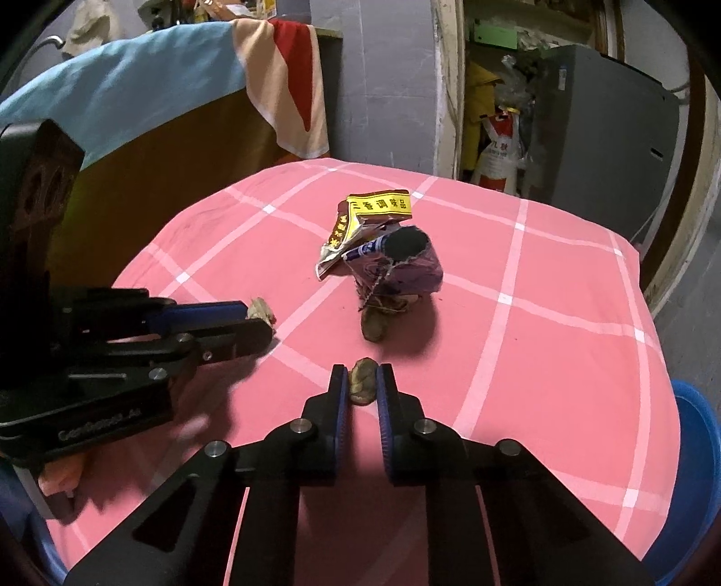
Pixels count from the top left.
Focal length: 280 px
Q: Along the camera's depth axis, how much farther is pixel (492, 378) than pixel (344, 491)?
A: Pixel (492, 378) sits 0.031 m further back.
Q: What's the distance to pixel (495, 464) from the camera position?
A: I'd estimate 0.062 m.
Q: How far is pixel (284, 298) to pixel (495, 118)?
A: Around 1.475 m, point to point.
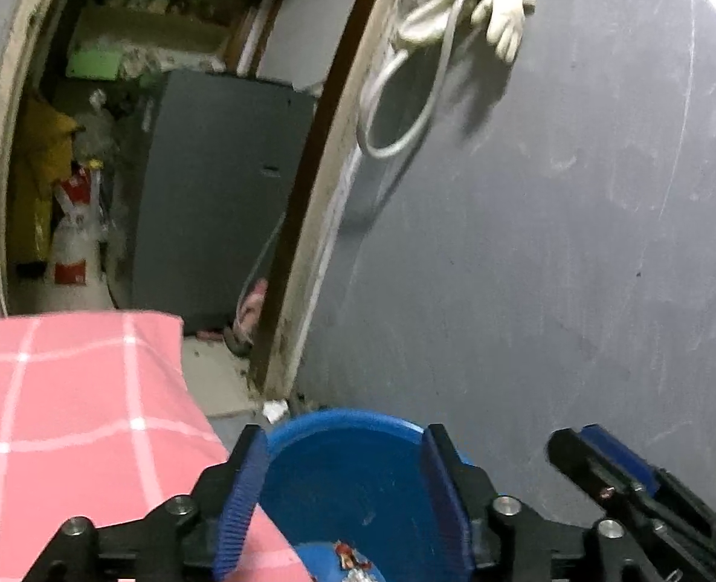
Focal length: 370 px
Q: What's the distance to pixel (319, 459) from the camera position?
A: I'd estimate 0.420 m.
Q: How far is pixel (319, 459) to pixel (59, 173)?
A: Around 1.453 m, point to point.
